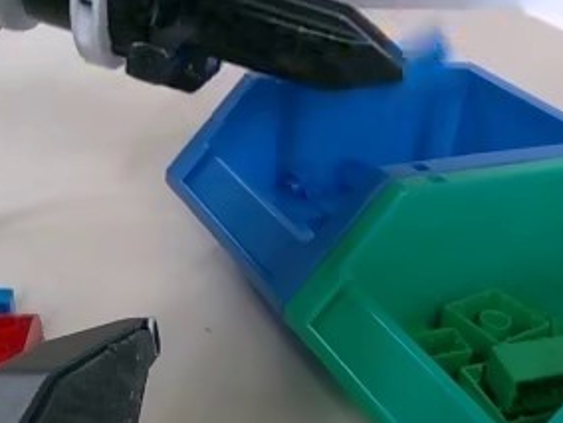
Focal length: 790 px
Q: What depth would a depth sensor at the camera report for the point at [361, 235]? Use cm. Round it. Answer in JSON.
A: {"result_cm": 28}
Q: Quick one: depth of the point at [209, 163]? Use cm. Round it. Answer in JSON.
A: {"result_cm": 37}
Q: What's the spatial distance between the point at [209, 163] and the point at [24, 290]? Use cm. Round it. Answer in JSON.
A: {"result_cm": 10}
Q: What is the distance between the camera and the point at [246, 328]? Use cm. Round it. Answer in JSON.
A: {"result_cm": 33}
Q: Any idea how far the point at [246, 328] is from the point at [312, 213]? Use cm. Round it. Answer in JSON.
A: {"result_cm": 9}
